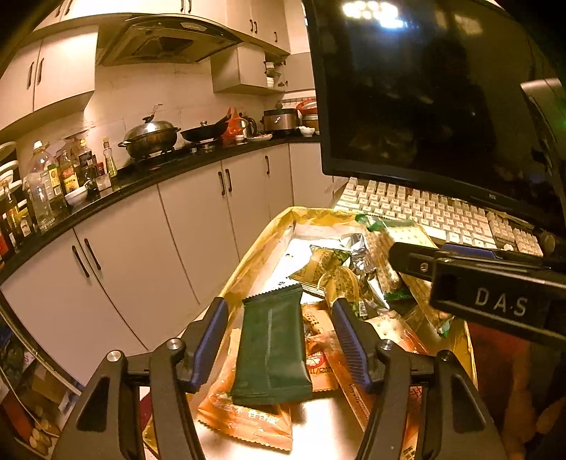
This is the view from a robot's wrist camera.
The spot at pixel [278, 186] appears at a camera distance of 1.548 m.
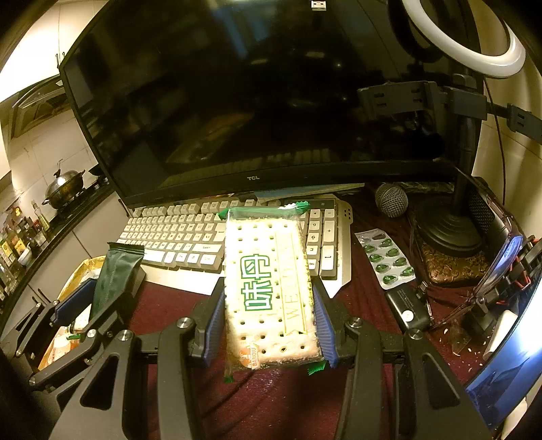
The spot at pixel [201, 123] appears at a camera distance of 0.267 m.
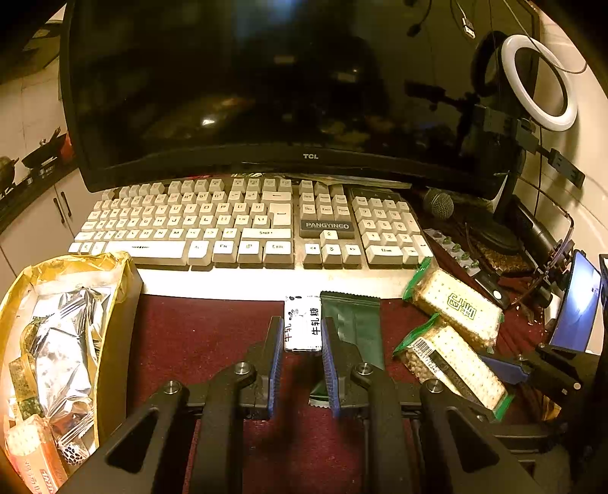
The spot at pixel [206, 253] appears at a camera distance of 0.197 m.
